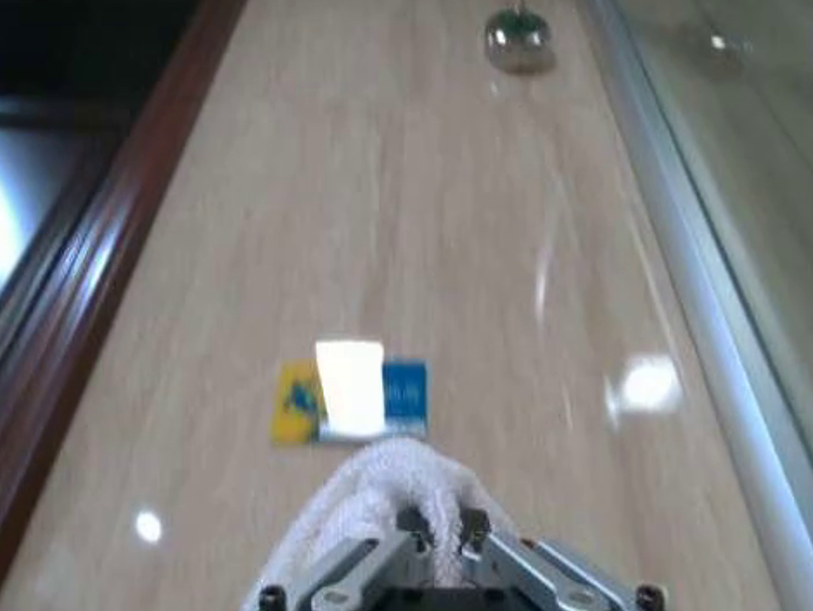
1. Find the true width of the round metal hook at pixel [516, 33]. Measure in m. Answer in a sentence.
A gripper closing on the round metal hook at pixel [516, 33] needs an opening of about 0.089m.
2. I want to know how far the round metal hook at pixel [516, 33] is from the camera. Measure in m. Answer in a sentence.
Looking through the camera, the round metal hook at pixel [516, 33] is about 0.754m away.
